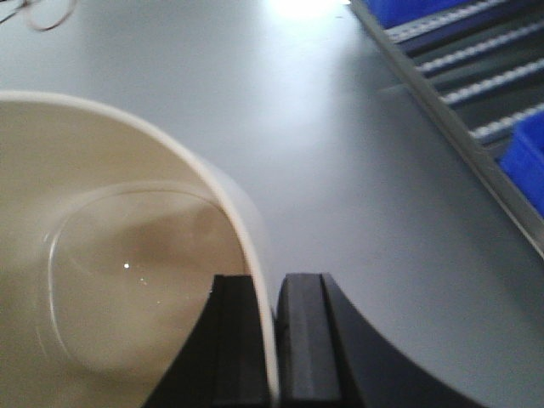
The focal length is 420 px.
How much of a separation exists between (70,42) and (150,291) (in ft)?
6.596

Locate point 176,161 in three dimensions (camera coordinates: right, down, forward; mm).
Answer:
(-34, -10, 149)

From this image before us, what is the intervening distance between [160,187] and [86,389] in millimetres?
99

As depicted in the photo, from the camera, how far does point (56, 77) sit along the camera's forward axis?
1737mm

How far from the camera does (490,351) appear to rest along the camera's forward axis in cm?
100.4

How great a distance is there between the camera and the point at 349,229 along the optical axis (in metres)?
1.222

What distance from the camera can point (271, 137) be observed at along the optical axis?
1.457m

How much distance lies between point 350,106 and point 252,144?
0.384 m

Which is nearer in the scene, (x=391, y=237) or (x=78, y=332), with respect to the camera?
(x=78, y=332)

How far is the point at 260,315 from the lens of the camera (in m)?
0.094

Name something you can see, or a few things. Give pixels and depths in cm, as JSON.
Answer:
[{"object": "cream-white bin", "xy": [110, 254], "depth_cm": 19.8}]

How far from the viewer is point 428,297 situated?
3.568 feet

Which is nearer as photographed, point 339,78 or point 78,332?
point 78,332

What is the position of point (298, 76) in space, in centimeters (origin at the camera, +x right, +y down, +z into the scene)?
(10.6, -44.0, 163.5)

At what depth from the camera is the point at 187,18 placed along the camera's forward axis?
164.1 centimetres

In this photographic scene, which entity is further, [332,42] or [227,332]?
[332,42]

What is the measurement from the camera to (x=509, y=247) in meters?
1.146

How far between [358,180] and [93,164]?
1.210 metres
